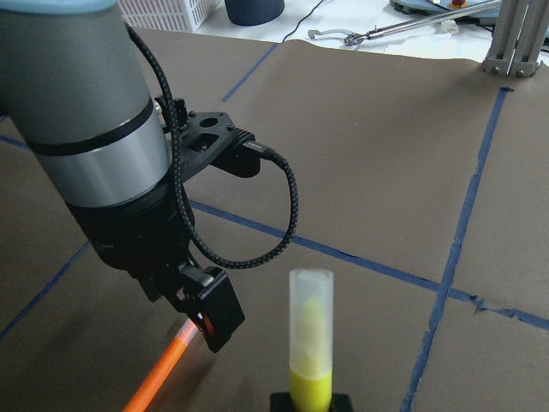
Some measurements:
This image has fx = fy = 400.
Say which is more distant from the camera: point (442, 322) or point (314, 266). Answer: point (314, 266)
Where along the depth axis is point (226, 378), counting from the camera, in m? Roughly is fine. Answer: 0.36 m
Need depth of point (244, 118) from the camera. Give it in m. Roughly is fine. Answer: 0.61 m
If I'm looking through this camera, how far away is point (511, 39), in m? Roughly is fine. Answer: 0.53 m
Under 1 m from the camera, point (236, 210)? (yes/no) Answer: yes
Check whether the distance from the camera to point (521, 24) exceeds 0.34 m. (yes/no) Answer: yes
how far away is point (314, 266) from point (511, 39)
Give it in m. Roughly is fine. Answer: 0.41 m
